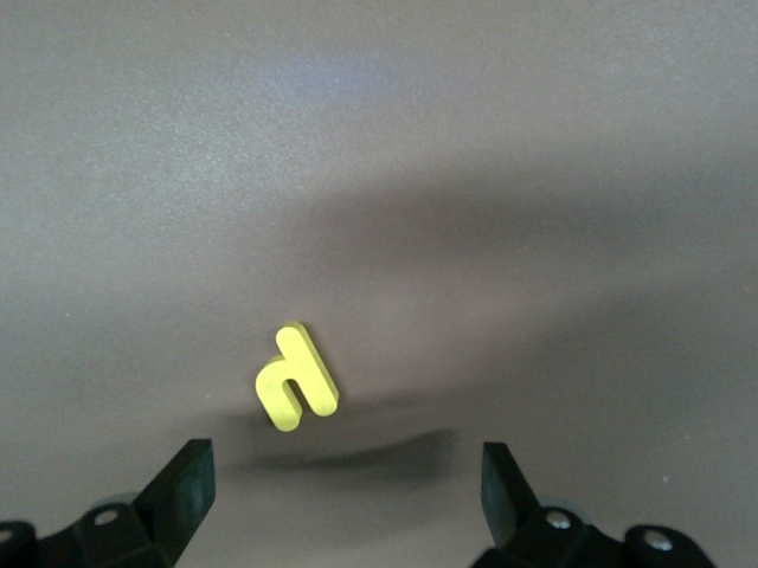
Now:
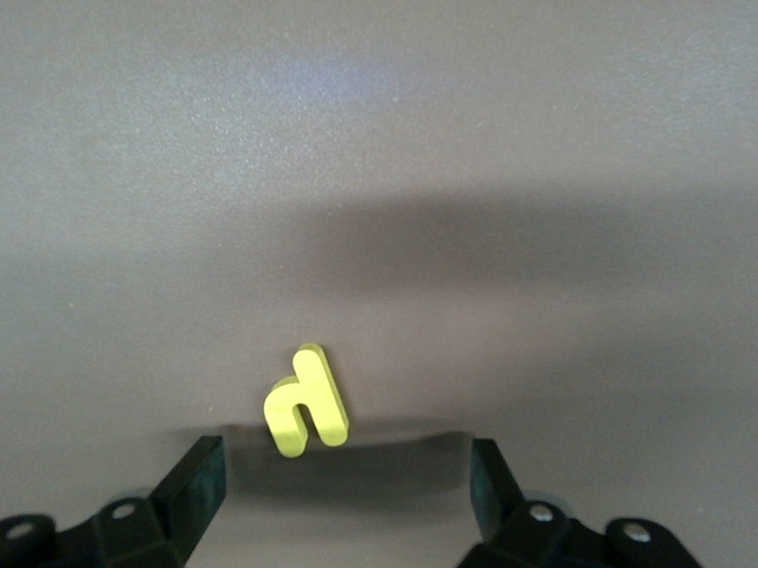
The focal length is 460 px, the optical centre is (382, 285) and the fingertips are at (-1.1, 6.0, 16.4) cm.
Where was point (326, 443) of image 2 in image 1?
[318, 414]
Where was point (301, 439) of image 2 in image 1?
[294, 413]
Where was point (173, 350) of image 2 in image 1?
[166, 345]
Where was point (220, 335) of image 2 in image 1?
[208, 325]
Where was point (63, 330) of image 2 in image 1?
[62, 339]
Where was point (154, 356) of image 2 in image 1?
[150, 352]
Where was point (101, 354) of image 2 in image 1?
[100, 357]
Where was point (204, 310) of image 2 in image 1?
[190, 303]
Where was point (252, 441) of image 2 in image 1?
[250, 422]
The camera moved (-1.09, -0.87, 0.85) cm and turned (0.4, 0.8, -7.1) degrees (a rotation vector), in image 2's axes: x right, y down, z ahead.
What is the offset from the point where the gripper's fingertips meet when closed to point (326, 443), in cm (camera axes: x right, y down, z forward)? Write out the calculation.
Match in image 1: (318, 414)
Lens distortion: small
With the camera's turn undone = (318, 414) rotated by (-0.4, -0.8, 7.1) degrees = (296, 408)
Parallax in y = 408 - 443 = -35 px
Pixels from centre = 408 - 285 = 123 px
Depth = (focal length * move down - pixels from centre * move ahead) / parallax = (460 * (-0.87) - 123 * 0.85) / (-35) = (-400.2 - 104.55) / (-35) = -504.75 / (-35) = 14.4 cm
Right of the camera = (x - centre x) * depth / focal length = (326 - 382) * 14.4 / 460 = -1.8 cm
Down from the camera = (y - centre y) * depth / focal length = (443 - 285) * 14.4 / 460 = 4.9 cm
From the fingertips = (right, down, depth) - fingertips = (-1.8, 4.9, 14.4) - (-1.1, 6.0, 16.4) = (-0.7, -1.1, -2.0) cm
Between the fingers? maybe
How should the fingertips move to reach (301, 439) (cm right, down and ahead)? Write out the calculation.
Match in image 1: (294, 413)
Lens distortion: small
With the camera's turn undone = (294, 413) rotated by (-0.4, -0.8, 7.1) degrees = (272, 405)
Parallax in y = 405 - 439 = -34 px
Pixels from centre = 405 - 285 = 120 px
Depth = (focal length * move down - pixels from centre * move ahead) / parallax = (460 * (-0.87) - 120 * 0.85) / (-34) = (-400.2 - 102) / (-34) = -502.2 / (-34) = 14.8 cm
Right of the camera = (x - centre x) * depth / focal length = (301 - 382) * 14.8 / 460 = -2.6 cm
Down from the camera = (y - centre y) * depth / focal length = (439 - 285) * 14.8 / 460 = 5.0 cm
From the fingertips = (right, down, depth) - fingertips = (-2.6, 5.0, 14.8) - (-1.1, 6.0, 16.4) = (-1.5, -1.0, -1.6) cm
Between the fingers? maybe
